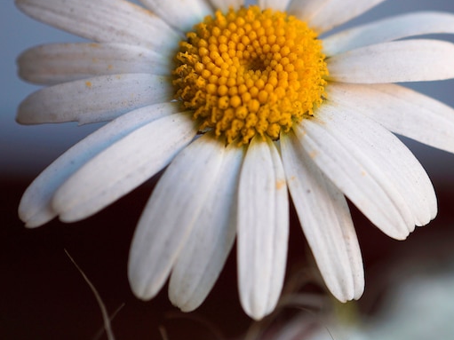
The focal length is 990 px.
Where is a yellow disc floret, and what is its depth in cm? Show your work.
Pixel: (250, 72)
Endpoints: (173, 81), (326, 67)
Size in pixels = √((326 − 173)² + (81 − 67)²) = 154 px
Real size ≈ 1.7 cm
Distance from the camera = focal length × real size / size in pixels = 990 × 1.7 / 154 = 10.9 cm
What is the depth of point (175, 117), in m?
0.105
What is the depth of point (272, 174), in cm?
10.1
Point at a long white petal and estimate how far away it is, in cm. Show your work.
Pixel: (262, 229)
Endpoints: (257, 320), (266, 138)
Size in pixels = √((266 − 257)² + (320 − 138)²) = 182 px
Real size ≈ 1.7 cm
Distance from the camera = focal length × real size / size in pixels = 990 × 1.7 / 182 = 9.2 cm
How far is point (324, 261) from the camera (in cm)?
9.7
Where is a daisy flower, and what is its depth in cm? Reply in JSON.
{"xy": [240, 91], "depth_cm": 10.6}
